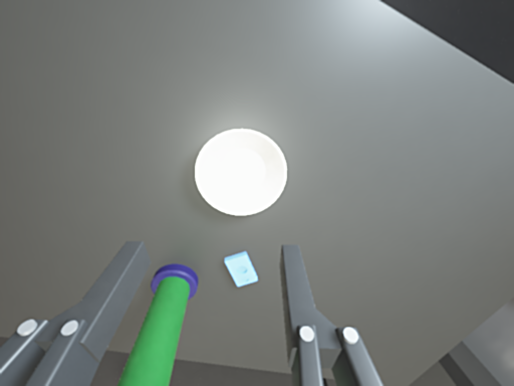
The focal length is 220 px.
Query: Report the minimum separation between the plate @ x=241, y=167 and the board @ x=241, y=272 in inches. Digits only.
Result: 3.9
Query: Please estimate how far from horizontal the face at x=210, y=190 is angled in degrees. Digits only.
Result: 32
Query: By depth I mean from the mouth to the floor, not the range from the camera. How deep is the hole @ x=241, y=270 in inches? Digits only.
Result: 0.2
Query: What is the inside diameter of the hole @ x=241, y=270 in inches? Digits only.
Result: 0.9
